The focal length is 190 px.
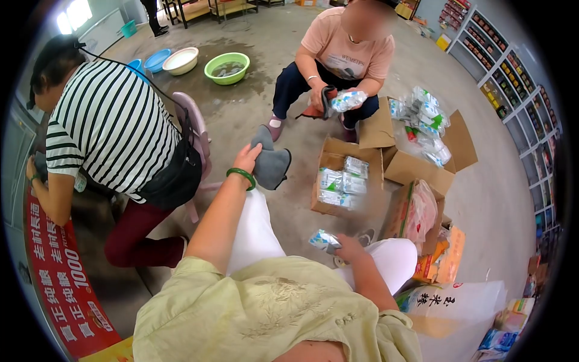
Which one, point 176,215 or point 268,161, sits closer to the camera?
point 268,161

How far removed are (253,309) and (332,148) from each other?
921 mm

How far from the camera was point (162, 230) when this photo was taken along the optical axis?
2.720ft

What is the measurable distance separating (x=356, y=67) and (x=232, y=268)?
2.966ft

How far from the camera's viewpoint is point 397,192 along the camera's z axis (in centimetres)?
94.6

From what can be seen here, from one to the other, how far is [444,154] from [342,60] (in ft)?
2.719

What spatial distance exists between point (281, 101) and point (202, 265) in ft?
2.714

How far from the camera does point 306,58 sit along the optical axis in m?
0.653

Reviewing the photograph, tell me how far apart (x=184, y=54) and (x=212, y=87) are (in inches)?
19.29

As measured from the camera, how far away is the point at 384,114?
0.914 m

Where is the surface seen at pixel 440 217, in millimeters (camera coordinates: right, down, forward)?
(885, 206, 757)

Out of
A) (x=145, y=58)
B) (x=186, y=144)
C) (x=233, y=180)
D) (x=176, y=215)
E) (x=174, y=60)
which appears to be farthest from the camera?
(x=145, y=58)

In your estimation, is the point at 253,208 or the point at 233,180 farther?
the point at 253,208

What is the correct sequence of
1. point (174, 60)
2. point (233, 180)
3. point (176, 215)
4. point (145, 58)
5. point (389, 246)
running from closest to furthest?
1. point (233, 180)
2. point (389, 246)
3. point (176, 215)
4. point (174, 60)
5. point (145, 58)

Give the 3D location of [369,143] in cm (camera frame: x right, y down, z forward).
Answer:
(45.6, -20.4, 90.1)

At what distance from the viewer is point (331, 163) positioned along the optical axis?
1.037 m

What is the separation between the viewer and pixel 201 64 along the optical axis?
126.8 centimetres

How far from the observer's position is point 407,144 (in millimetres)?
816

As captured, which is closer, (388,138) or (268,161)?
(268,161)

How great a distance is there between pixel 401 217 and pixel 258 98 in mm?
1110

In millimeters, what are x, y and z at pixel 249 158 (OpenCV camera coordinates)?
(-86, -58, 464)

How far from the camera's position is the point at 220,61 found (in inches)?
45.70

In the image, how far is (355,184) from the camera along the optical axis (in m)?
0.985
